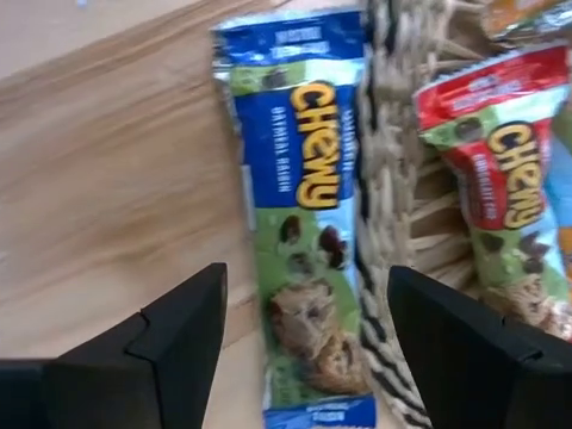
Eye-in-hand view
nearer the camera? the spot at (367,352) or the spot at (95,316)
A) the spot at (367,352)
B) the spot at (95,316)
B) the spot at (95,316)
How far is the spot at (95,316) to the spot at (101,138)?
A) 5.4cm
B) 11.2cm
A) 5.4cm
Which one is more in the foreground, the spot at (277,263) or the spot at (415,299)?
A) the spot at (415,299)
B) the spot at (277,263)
A) the spot at (415,299)
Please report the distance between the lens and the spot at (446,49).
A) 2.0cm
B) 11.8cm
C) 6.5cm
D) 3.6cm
B) 11.8cm
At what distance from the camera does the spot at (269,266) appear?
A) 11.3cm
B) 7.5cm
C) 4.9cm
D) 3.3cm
A) 11.3cm
